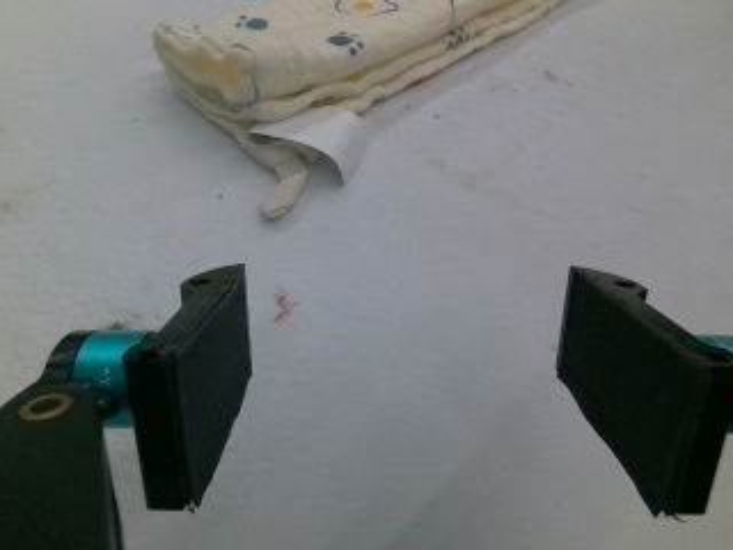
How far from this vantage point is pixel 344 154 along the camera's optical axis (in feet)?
0.628

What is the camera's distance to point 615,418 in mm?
85

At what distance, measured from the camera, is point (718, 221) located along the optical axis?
0.665 feet

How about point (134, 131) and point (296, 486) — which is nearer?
point (296, 486)

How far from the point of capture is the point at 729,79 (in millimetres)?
280

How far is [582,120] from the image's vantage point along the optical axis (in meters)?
0.237

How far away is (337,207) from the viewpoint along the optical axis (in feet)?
0.602

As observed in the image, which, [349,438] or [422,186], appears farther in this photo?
[422,186]

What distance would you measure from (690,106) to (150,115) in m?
0.263

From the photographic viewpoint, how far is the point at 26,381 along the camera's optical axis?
13.0 cm

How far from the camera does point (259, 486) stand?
121 millimetres

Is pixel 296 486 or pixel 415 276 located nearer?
pixel 296 486

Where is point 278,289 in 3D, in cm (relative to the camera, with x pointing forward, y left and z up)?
(15.8, 2.8, -0.5)

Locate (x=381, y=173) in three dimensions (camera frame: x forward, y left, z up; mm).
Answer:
(198, -6, 41)

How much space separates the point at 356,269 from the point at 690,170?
0.164 metres

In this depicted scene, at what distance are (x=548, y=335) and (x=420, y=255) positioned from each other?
4.9 centimetres
